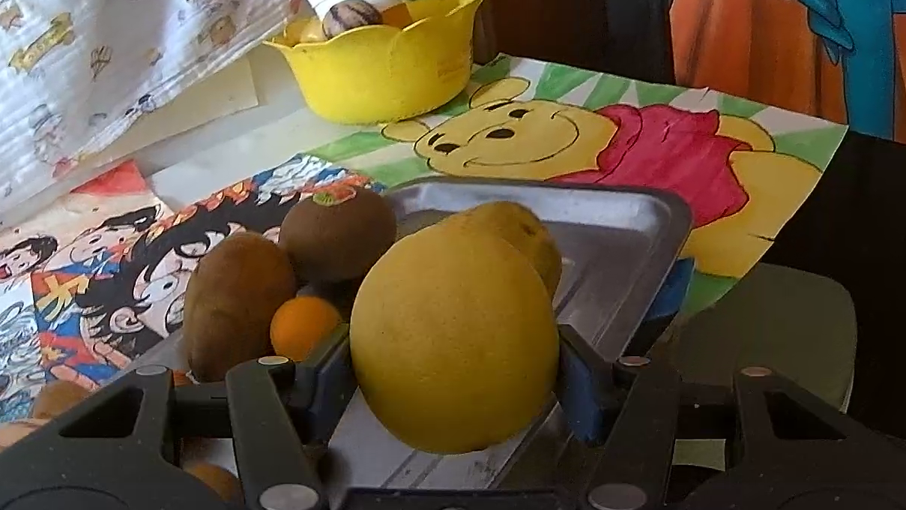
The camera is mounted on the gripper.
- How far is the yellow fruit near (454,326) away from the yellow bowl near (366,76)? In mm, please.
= 379
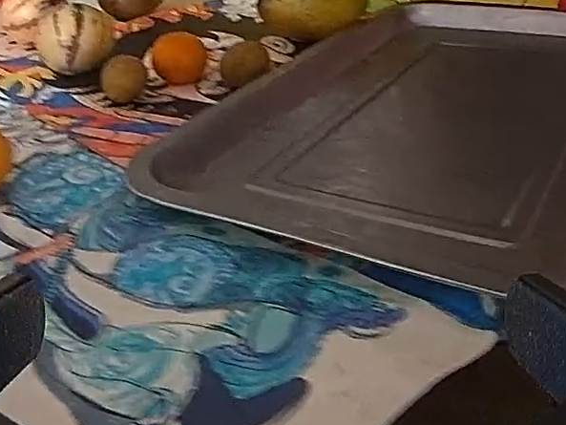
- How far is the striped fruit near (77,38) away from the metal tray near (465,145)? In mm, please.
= 232
